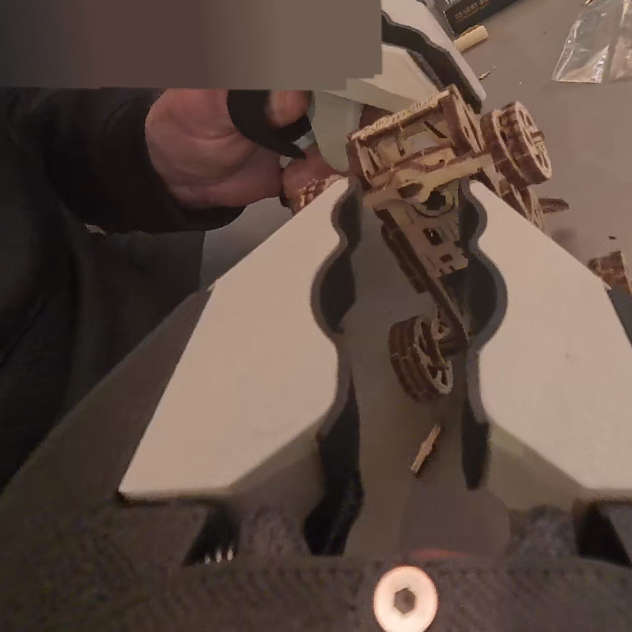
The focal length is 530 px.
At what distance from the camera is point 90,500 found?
71 millimetres

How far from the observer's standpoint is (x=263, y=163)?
0.278 meters

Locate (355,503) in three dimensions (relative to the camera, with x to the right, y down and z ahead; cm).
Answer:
(1.7, 6.7, 21.3)

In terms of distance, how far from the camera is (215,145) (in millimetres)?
256

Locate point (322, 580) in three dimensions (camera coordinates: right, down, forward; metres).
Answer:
(0.001, 0.024, 0.056)

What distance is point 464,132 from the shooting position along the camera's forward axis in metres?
0.133

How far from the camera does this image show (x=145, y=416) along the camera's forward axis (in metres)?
0.079

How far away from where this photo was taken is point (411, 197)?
145mm

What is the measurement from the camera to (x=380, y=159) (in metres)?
0.151

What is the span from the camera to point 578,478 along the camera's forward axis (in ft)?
0.207

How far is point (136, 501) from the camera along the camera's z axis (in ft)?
0.232

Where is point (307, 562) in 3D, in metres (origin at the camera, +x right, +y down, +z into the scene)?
(0.000, 0.023, 0.058)
